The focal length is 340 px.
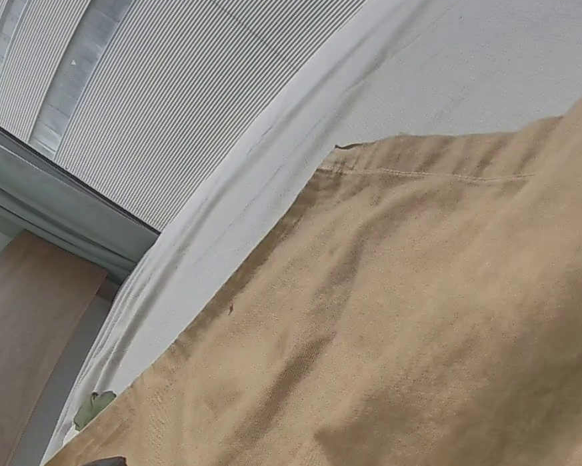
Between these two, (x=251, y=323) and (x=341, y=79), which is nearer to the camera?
(x=251, y=323)

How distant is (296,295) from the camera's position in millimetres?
157

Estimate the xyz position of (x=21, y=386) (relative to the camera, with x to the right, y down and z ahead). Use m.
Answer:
(-0.793, 0.416, 0.775)

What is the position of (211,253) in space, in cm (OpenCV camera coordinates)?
(-8.9, 2.2, 37.8)

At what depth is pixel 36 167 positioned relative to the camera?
1063mm

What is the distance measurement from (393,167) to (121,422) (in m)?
0.252

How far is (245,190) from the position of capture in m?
0.416

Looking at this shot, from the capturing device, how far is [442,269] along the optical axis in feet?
0.300

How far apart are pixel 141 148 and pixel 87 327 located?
66.7 centimetres

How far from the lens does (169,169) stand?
1.172m

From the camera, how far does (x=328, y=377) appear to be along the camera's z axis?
102mm

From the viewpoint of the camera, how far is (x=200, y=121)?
1.089m

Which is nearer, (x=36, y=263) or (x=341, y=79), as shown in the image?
(x=341, y=79)

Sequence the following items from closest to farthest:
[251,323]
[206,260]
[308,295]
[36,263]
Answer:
[308,295] < [251,323] < [206,260] < [36,263]

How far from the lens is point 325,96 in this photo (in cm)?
38.5

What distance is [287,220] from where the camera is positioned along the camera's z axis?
0.759ft

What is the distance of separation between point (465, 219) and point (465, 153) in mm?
33

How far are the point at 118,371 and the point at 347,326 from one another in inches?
18.96

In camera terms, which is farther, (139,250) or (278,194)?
(139,250)

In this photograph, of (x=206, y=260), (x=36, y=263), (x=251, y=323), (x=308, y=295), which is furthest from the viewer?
(x=36, y=263)

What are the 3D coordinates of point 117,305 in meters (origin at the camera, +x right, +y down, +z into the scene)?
(-0.568, 0.223, 1.035)

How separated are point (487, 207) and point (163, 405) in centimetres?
20.3
